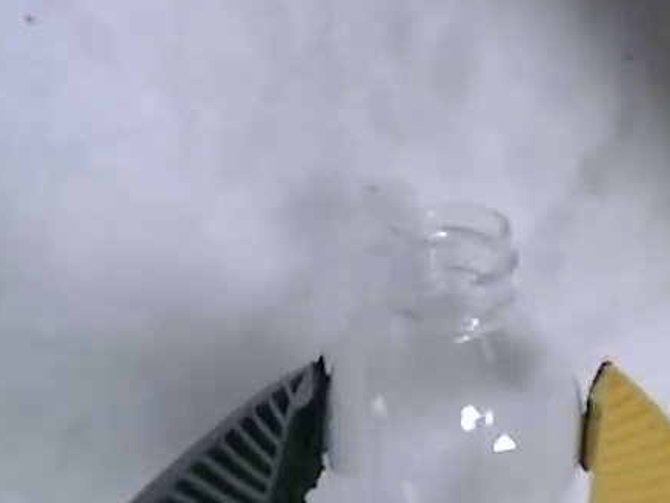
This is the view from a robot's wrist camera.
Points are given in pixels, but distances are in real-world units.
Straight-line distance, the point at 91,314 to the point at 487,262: 7.7 cm.
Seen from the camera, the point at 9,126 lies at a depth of 12.7 cm.
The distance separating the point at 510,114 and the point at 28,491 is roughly 13.0 cm.
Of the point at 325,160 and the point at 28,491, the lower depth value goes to the point at 325,160.
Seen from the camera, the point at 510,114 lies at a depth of 11.7 cm.
